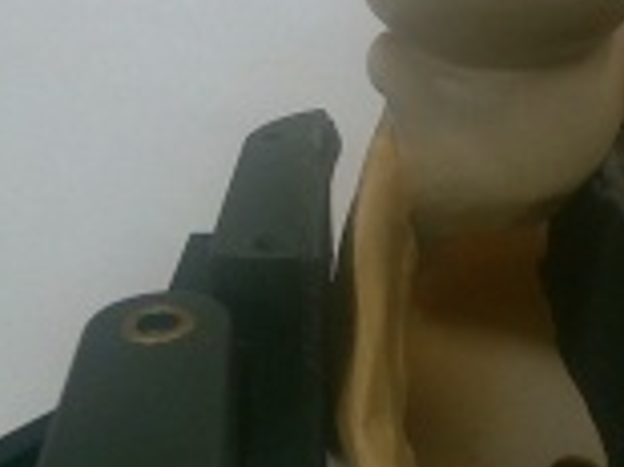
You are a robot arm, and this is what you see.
3D dist the point at <106, 90> to the point at <126, 392>	0.137 m
lens-to-point at <62, 106> distance	0.189 m
depth reading for the point at <126, 392>	0.064 m
